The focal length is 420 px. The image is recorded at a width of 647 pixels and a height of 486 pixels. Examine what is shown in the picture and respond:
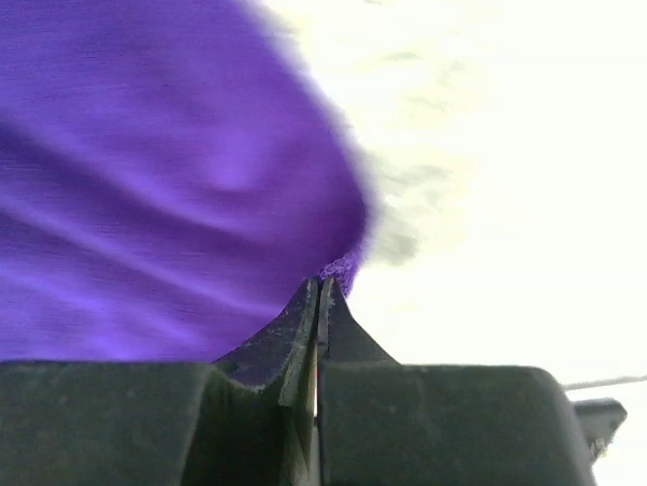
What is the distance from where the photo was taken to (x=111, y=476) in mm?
29

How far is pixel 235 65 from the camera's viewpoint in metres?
0.13

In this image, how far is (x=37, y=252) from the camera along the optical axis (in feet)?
0.51

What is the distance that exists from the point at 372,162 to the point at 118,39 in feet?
0.30

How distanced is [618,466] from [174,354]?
0.37 metres

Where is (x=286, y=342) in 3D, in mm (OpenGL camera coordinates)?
(-8, -21, -91)

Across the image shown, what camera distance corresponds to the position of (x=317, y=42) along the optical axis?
13.4 cm

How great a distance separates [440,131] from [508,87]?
0.03 meters

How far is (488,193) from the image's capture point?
17.7 cm

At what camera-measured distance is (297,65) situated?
0.14 metres

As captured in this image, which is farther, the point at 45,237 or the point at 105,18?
the point at 45,237

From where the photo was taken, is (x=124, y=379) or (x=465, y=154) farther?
(x=465, y=154)

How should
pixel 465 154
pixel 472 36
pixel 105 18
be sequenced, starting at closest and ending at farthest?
pixel 105 18 → pixel 472 36 → pixel 465 154

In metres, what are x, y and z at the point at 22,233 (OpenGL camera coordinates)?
(-0.107, 0.003, -0.152)

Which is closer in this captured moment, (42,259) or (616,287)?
(42,259)

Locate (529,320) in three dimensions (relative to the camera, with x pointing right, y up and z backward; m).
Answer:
(0.112, -0.042, -0.225)

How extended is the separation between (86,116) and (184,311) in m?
0.08

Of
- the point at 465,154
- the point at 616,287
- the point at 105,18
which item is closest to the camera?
the point at 105,18

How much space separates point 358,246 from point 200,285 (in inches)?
2.64

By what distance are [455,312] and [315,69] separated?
0.443 feet

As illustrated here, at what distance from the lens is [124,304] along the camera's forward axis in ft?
0.57

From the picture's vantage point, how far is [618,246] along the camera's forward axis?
0.685 ft

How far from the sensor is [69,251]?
6.21 inches
